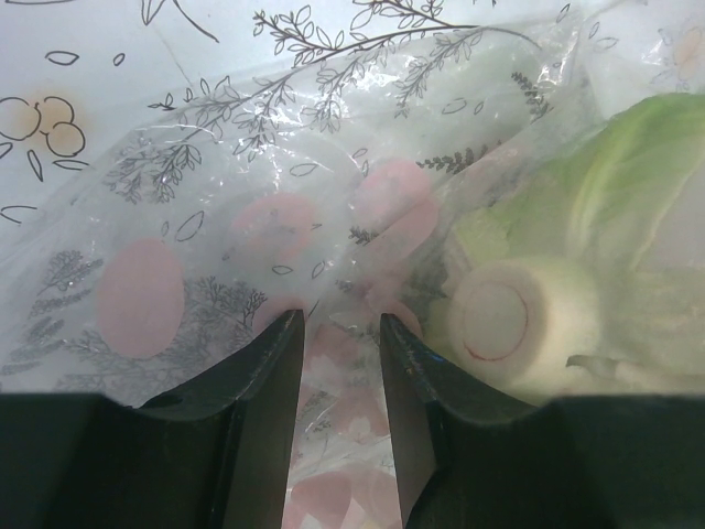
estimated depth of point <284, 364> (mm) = 103
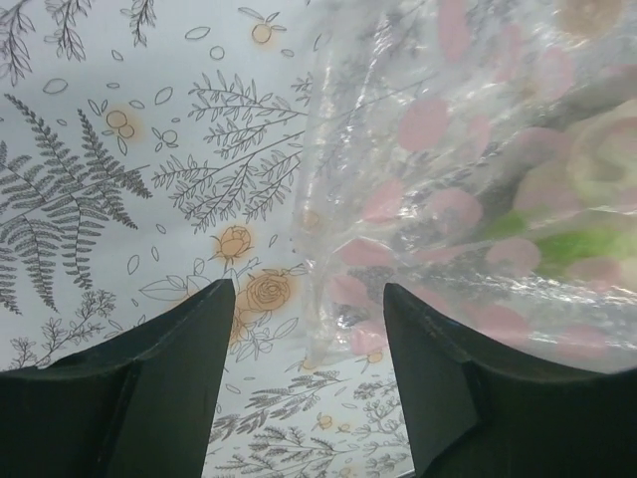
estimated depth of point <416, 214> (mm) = 239
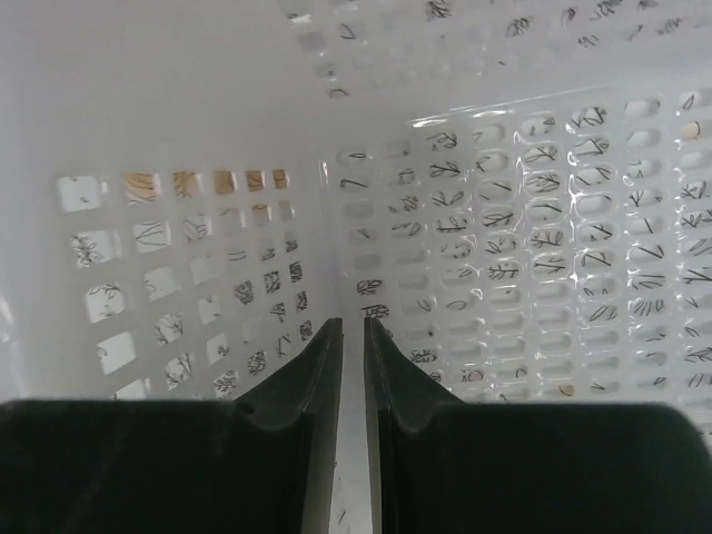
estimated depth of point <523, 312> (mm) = 160
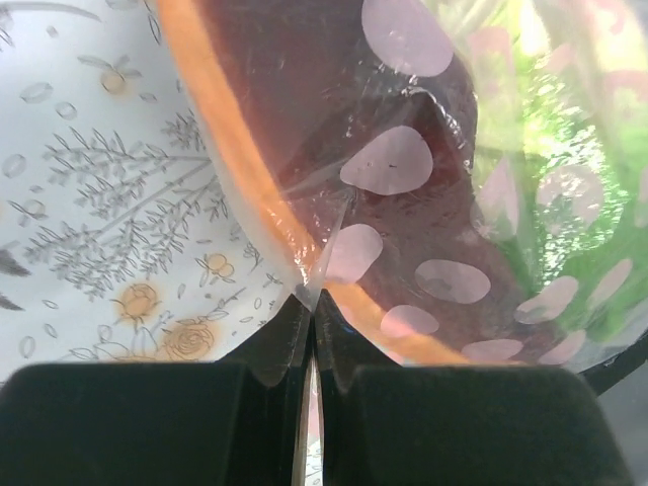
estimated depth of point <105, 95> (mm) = 167
